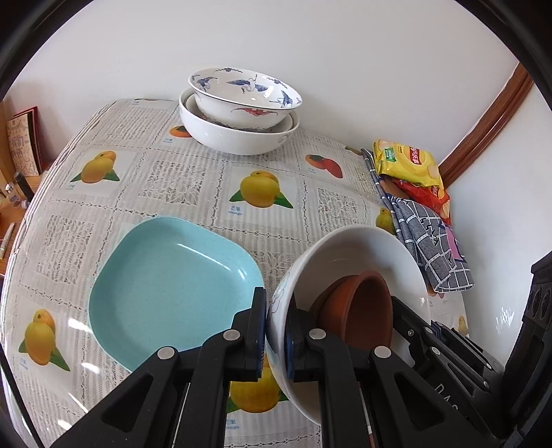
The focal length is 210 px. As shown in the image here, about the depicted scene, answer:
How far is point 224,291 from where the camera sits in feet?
0.641

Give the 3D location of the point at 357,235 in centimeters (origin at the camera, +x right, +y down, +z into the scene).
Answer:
(5.3, -0.3, 12.6)

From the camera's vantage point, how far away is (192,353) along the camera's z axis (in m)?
0.070

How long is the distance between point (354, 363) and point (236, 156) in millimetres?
311

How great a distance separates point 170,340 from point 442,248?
0.519m

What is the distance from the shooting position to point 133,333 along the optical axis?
147 millimetres

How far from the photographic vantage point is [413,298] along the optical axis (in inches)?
5.11

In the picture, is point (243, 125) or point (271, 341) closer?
point (271, 341)

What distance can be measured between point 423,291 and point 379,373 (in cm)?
10.2

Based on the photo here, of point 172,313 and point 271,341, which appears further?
point 172,313

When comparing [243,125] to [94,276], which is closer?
[94,276]

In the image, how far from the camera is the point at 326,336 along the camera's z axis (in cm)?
7.6

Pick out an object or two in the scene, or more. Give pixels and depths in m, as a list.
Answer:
- light blue square plate (166, 289): 0.179 m
- brown clay bowl (362, 307): 0.133 m
- blue-patterned bowl (242, 93): 0.324 m
- fruit-print cloth (173, 186): 0.242 m
- white bowl (235, 138): 0.245 m

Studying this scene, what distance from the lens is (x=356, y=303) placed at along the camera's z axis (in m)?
0.135

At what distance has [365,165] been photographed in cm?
45.2

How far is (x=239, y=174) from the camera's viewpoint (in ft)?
0.931

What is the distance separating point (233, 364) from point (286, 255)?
0.191m

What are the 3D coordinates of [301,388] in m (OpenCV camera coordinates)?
(0.014, 0.070, 0.082)
